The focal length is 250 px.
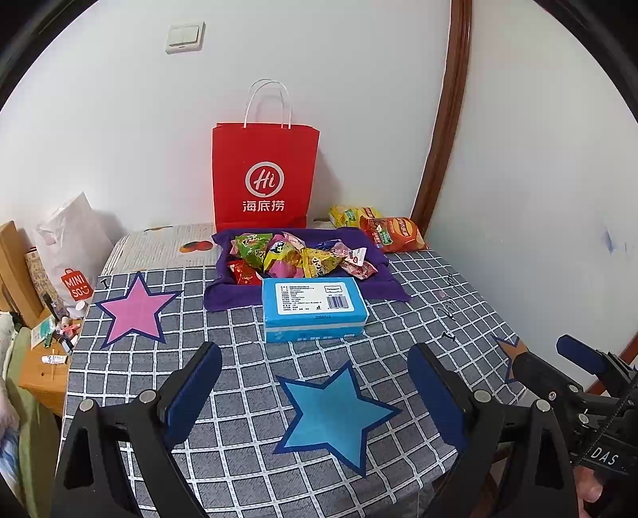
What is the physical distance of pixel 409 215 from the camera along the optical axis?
90.1 centimetres

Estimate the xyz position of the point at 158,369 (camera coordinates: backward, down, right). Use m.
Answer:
(-0.272, 0.155, -0.231)

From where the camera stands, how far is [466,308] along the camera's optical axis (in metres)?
0.49

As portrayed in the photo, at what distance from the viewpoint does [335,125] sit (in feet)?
2.00

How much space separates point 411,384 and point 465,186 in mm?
668

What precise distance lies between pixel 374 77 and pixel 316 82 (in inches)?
6.93

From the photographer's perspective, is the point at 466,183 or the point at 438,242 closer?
the point at 466,183

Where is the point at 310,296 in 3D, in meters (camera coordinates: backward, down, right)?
(-0.372, 0.057, -0.013)

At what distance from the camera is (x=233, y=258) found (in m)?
0.48

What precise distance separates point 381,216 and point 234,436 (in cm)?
68.0

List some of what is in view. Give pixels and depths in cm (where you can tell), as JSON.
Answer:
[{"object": "cluttered wooden stand", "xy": [43, 359]}, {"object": "blue box", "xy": [313, 309], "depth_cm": 35.3}, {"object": "red paper bag", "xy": [265, 179], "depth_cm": 51.3}, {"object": "purple cloth", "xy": [223, 297], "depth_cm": 39.1}, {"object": "white bag", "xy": [73, 247]}]

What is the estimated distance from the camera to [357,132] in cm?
64.3

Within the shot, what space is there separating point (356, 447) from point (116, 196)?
0.76 meters

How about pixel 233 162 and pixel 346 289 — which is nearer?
pixel 346 289

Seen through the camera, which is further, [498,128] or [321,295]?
[498,128]

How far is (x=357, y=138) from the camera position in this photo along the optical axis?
65.5 centimetres

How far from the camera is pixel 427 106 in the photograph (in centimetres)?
65.3

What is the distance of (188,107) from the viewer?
0.45 metres
